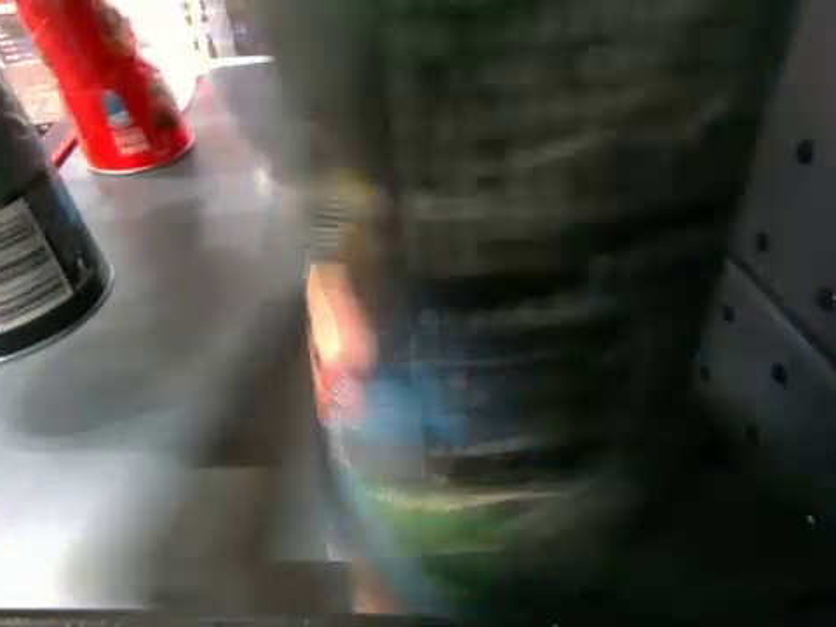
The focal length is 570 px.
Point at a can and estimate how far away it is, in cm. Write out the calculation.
Location: (133, 131)
Edges: (62, 96), (141, 59)
Apparent span = √((141 − 62)² + (96 − 59)²) = 87 px
Physical span ≈ 4.9 cm
Depth = focal length × physical span / apparent span = 570 × 4.9 / 87 = 32.1 cm
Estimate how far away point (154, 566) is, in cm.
16.7
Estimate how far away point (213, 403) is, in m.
0.216
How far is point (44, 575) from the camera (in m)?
0.167
